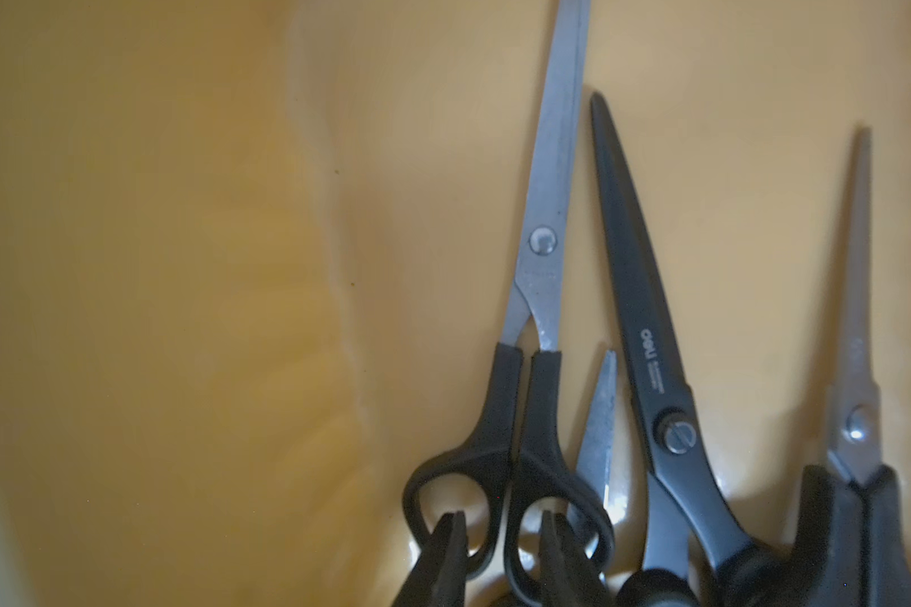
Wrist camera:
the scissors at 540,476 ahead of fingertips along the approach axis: 6 millimetres
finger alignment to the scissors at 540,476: 8 millimetres right, 7 millimetres up
